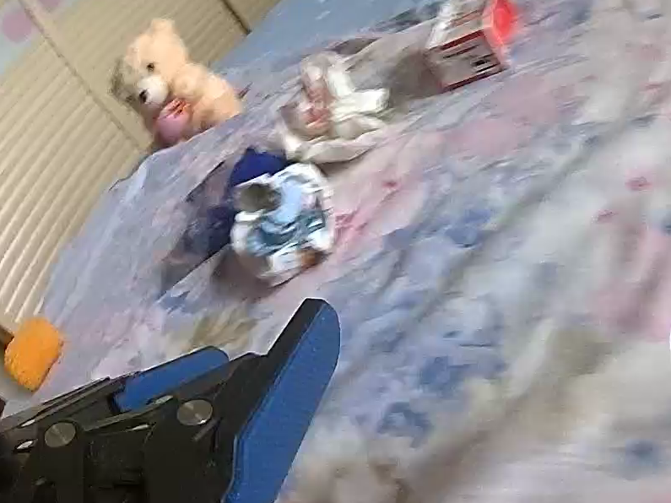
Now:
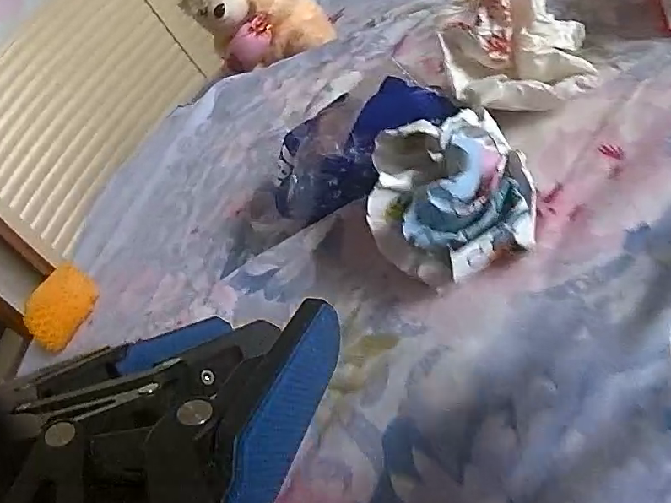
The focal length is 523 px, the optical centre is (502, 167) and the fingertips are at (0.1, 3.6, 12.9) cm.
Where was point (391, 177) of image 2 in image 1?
[247, 215]
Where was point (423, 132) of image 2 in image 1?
[259, 182]
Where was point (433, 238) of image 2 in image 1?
[265, 250]
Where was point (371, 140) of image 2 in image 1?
[236, 192]
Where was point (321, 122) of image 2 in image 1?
[207, 183]
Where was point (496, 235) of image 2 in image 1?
[301, 243]
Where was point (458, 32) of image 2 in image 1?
[287, 112]
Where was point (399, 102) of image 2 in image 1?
[252, 164]
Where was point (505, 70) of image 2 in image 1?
[323, 133]
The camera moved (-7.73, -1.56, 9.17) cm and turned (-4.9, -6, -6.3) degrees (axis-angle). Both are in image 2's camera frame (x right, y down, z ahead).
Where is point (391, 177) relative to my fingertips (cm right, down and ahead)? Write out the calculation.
Same point in image 1: (247, 215)
Lens distortion: too large to triangulate
Depth by eye ≈ 20.4 cm
Right of the camera = (x − centre x) × depth / focal length = (391 − 502) × 20.4 / 523 = -4.3 cm
Down from the camera = (y − centre y) × depth / focal length = (177 − 167) × 20.4 / 523 = 0.4 cm
Offset = (right, down, depth) − fingertips = (-4.3, 0.4, 20.4) − (0.1, 3.6, 12.9) = (-4.4, -3.2, 7.5) cm
Would closing now pinch that exact spot? no
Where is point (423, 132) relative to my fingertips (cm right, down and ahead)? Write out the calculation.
Same point in image 1: (259, 182)
Lens distortion: too large to triangulate
Depth by eye ≈ 20.0 cm
Right of the camera = (x − centre x) × depth / focal length = (423 − 502) × 20.0 / 523 = -3.0 cm
Down from the camera = (y − centre y) × depth / focal length = (132 − 167) × 20.0 / 523 = -1.3 cm
Offset = (right, down, depth) − fingertips = (-3.0, -1.3, 20.0) − (0.1, 3.6, 12.9) = (-3.1, -4.9, 7.1) cm
Would closing now pinch that exact spot? no
